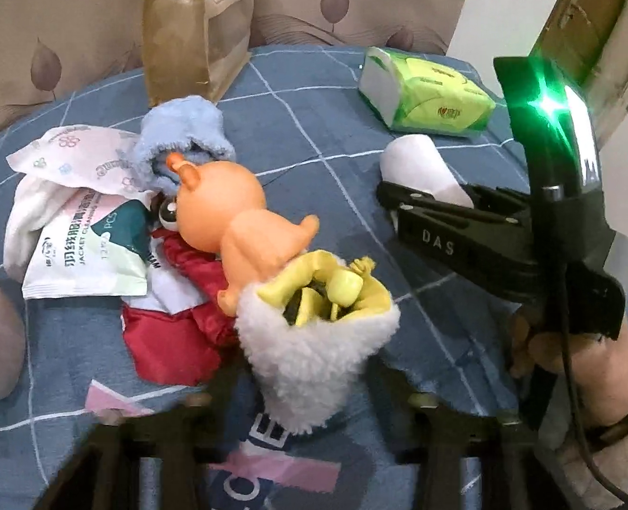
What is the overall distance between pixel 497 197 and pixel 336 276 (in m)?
0.146

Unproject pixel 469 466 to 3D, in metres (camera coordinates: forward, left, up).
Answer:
(0.117, -0.092, -0.122)

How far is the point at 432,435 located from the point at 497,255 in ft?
0.236

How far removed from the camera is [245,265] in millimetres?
112

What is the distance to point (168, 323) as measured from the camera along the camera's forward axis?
11.8 centimetres

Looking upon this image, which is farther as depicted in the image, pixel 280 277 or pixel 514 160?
pixel 514 160

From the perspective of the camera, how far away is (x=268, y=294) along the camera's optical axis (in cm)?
10.5

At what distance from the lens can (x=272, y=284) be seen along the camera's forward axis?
10.7 centimetres

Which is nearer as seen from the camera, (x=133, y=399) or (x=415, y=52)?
(x=133, y=399)

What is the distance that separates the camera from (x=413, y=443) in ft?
0.213

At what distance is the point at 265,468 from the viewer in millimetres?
108

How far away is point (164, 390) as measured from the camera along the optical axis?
0.393ft

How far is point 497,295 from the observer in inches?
4.00

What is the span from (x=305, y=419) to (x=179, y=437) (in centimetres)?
5.7

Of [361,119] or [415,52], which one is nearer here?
[361,119]

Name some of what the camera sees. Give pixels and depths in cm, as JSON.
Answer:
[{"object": "white sachet", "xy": [88, 252], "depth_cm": 11.3}]

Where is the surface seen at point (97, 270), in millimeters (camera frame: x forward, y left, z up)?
(113, 106, -7)

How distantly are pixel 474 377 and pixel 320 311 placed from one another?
0.116 m
